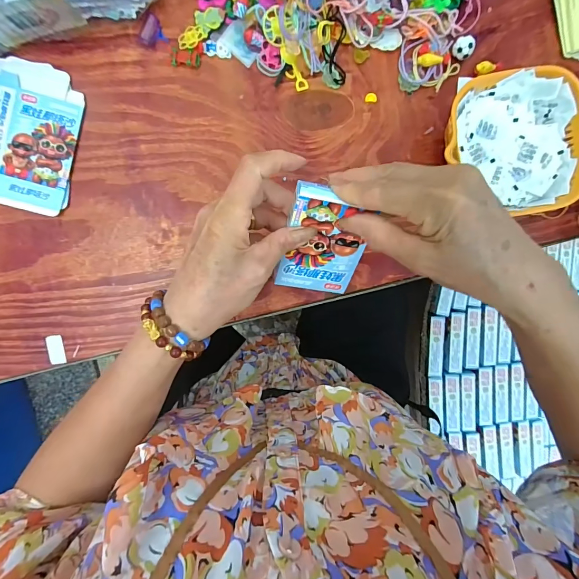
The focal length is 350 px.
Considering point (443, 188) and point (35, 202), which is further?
point (35, 202)

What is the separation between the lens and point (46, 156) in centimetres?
36.6

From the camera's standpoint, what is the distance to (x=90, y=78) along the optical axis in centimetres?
36.8

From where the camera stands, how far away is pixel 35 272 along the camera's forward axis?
38.4cm

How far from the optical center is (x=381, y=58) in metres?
0.384

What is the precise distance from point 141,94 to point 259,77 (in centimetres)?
12.8

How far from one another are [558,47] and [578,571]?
49.4 centimetres

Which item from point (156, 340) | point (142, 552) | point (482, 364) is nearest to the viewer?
point (142, 552)

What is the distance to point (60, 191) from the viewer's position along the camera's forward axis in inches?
14.65

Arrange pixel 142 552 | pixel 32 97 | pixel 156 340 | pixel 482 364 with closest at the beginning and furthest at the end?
pixel 142 552 → pixel 156 340 → pixel 32 97 → pixel 482 364

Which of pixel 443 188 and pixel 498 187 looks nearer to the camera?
pixel 443 188

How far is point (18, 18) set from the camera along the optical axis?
1.075 ft

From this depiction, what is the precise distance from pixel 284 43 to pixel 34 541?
464 mm

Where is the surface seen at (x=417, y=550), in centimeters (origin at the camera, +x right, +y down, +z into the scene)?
(6.7, 13.6, 18.2)

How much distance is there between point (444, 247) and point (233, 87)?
301 mm

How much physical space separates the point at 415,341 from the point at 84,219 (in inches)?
18.49

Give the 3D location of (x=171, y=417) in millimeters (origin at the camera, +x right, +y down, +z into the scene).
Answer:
(-108, 117, 318)

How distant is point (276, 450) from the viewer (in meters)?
0.259

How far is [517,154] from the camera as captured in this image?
0.364 m

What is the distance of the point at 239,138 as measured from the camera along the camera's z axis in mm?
383

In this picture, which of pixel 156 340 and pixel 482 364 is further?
pixel 482 364

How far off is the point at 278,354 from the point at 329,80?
1.055 feet

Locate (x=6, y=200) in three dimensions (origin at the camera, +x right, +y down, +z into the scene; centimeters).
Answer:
(-29.7, -9.4, 36.4)
